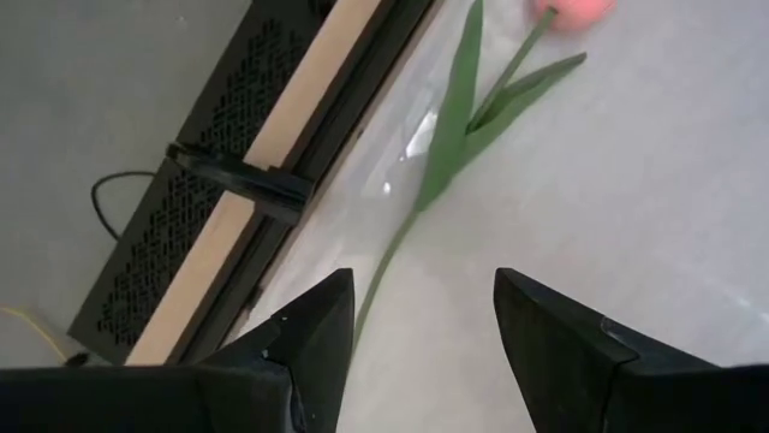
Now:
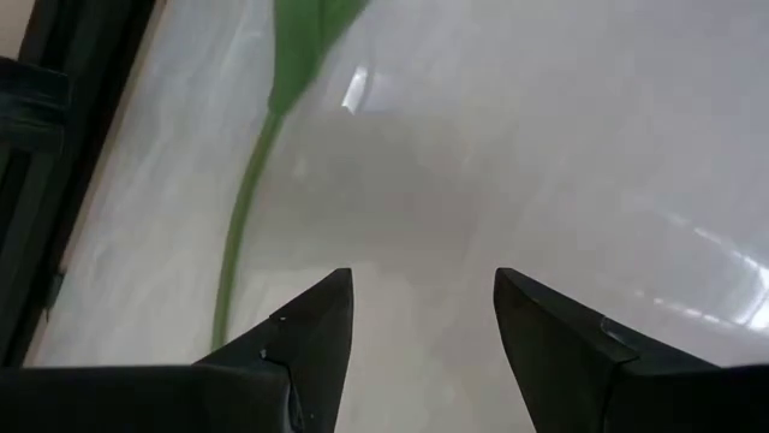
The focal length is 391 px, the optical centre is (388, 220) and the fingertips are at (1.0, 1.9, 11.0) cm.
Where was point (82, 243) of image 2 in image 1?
[278, 273]
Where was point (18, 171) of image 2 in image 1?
[265, 228]
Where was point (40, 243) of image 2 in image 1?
[260, 271]
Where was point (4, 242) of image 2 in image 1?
[244, 268]
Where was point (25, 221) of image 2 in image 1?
[258, 258]
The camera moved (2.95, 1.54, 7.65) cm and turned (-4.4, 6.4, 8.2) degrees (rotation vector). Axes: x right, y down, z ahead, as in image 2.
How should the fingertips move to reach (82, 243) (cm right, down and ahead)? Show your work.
Match in image 1: (278, 273)
Lens distortion: small
Corrected for the turn = (278, 273) rotated by (4.4, -6.4, -8.2) degrees = (237, 263)
Disparity in x = 237 − 82 = 155 px
Pixels from centre = 237 − 388 = -151 px
Depth = (focal length × move right − pixels from centre × move ahead) ÷ disparity = (391 × 2.95 − (-151) × 7.65) ÷ 155 = (1153.45 − (-1155.15)) ÷ 155 = 2308.6 ÷ 155 = 14.9 cm
Right of the camera ≈ -11.9 cm
Down from the camera ≈ 0.9 cm
From the fingertips = (right, down, depth) − fingertips = (-11.9, 0.9, 14.9) − (1.0, 1.9, 11.0) = (-12.9, -1.0, 3.9) cm
If I closed now, would that point be between the fingertips? no
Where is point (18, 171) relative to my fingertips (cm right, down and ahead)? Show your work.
Match in image 1: (265, 228)
Lens distortion: small
Corrected for the turn = (265, 228) rotated by (4.4, -6.4, -8.2) degrees = (216, 219)
Disparity in x = 216 − 18 = 198 px
Pixels from centre = 216 − 388 = -172 px
Depth = (focal length × move right − pixels from centre × move ahead) ÷ disparity = (391 × 2.95 − (-172) × 7.65) ÷ 198 = (1153.45 − (-1315.8)) ÷ 198 = 2469.25 ÷ 198 = 12.5 cm
Right of the camera ≈ -12.0 cm
Down from the camera ≈ -1.6 cm
From the fingertips = (right, down, depth) − fingertips = (-12.0, -1.6, 12.5) − (1.0, 1.9, 11.0) = (-13.0, -3.5, 1.5) cm
If I closed now, would that point be between the fingertips? no
